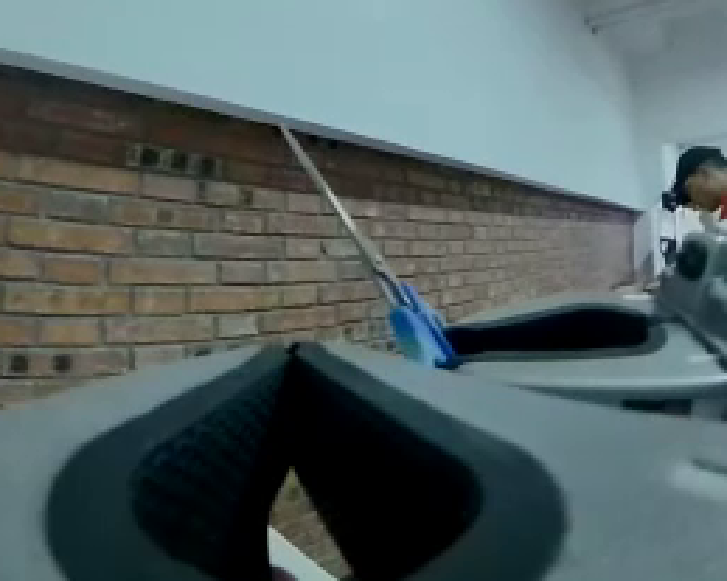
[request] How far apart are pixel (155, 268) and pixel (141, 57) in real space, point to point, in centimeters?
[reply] 42.3 centimeters
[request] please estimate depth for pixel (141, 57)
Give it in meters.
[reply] 0.579 meters
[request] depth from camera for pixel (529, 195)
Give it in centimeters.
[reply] 210.7 centimeters
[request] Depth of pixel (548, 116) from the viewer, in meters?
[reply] 1.944 meters
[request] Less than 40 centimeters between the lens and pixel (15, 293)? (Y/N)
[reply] N
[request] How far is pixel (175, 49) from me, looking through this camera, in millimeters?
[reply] 620 millimeters
